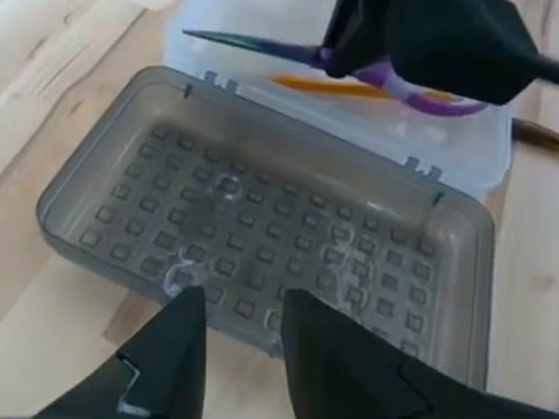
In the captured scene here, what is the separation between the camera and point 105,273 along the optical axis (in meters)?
0.252

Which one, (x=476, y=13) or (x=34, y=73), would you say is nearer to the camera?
(x=476, y=13)

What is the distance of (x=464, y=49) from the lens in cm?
21.0

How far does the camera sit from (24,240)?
0.249m

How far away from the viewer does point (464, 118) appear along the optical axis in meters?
0.366

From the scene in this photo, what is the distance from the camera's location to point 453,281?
1.024 feet

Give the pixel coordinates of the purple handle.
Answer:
(435, 94)

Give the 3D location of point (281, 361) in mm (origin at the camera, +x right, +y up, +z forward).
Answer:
(0, -74, 256)

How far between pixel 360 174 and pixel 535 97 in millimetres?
185

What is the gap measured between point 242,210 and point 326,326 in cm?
21.0

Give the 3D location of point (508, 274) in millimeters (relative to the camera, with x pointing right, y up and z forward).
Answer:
(131, -38, 326)

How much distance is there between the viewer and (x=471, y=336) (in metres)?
0.296

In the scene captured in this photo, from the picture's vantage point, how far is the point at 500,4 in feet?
0.728

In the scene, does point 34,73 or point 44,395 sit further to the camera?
point 34,73

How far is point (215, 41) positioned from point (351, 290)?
185 millimetres

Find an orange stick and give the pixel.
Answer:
(318,86)

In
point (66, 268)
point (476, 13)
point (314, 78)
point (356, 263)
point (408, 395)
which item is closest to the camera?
point (408, 395)

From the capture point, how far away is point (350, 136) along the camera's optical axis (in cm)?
32.4
